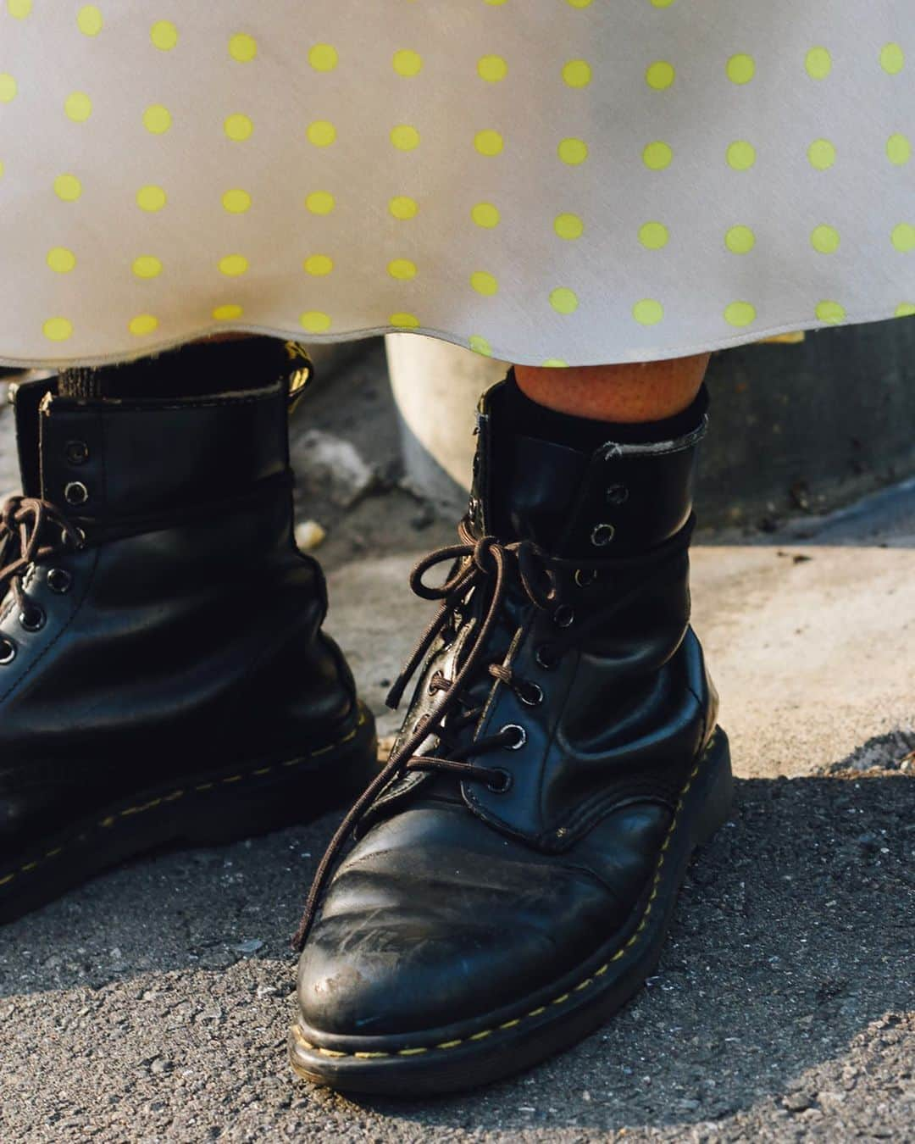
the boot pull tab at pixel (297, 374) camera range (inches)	33.4
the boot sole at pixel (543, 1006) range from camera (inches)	26.4
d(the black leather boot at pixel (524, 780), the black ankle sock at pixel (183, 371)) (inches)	8.7
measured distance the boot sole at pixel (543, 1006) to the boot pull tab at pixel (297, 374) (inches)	12.1
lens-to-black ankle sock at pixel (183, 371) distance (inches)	31.5
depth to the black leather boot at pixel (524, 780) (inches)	28.1
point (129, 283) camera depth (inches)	27.3
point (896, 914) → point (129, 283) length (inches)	14.3
